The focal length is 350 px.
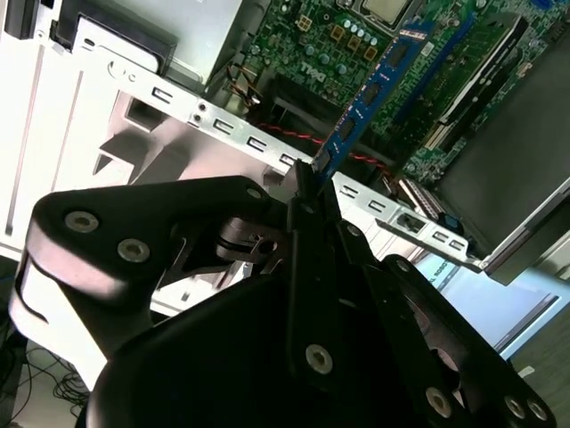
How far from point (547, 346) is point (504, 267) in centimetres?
205.9

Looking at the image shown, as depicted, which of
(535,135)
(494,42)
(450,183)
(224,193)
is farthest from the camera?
(450,183)

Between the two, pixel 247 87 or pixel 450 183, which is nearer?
pixel 247 87

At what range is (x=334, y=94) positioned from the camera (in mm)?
347

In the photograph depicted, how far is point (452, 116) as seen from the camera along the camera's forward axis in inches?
11.50

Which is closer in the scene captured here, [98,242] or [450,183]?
[98,242]

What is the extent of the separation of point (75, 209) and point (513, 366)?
7.721ft

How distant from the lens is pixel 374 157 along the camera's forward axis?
0.230m

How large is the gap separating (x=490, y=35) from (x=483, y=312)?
36.7 centimetres

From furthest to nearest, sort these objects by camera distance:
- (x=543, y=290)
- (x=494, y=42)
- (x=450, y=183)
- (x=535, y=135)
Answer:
(x=543, y=290)
(x=450, y=183)
(x=535, y=135)
(x=494, y=42)

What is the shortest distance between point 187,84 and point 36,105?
26.3 centimetres

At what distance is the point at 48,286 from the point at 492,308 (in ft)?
1.781

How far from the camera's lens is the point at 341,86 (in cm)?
34.5

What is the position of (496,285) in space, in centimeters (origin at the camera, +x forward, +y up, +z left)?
(45.8, -9.7, -27.9)

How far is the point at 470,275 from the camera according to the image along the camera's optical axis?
44.3cm

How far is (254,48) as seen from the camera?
32.6 centimetres

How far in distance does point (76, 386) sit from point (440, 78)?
2.070m

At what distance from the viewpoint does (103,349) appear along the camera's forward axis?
6.4 centimetres

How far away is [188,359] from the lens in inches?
2.40

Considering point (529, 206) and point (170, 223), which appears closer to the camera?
point (170, 223)

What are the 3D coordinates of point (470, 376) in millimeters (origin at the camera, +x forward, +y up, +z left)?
(90, -42, -48)

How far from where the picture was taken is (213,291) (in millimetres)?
495

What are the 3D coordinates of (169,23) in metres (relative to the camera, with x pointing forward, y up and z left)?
(0.192, 0.103, 0.063)
